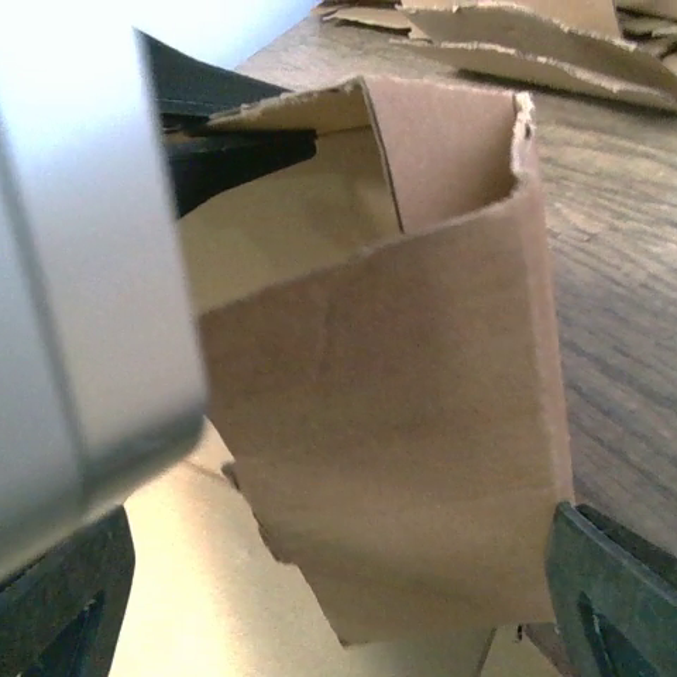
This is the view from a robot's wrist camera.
The forward distance from the fingertips along the gripper's pointing direction to the paper box at (x=371, y=281) is 0.5cm.
The arm's lateral step to align the jaws with the paper box at (x=371, y=281) is 0.4cm to the right.
In tool coordinates, the vertical delta from the gripper's pointing axis to the paper box at (x=371, y=281) is 4.5cm up.
